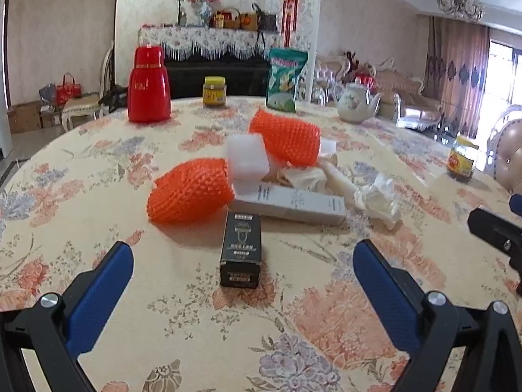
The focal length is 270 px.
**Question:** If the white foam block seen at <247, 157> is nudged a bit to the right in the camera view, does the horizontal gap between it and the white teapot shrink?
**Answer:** yes

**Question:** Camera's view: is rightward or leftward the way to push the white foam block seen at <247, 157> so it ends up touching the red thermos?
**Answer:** leftward

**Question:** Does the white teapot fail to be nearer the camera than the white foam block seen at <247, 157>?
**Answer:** yes

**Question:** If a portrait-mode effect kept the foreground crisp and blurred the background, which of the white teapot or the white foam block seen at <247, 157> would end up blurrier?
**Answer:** the white teapot

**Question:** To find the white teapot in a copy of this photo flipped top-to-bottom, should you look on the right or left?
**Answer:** right

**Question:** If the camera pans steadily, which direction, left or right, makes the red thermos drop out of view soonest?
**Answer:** right

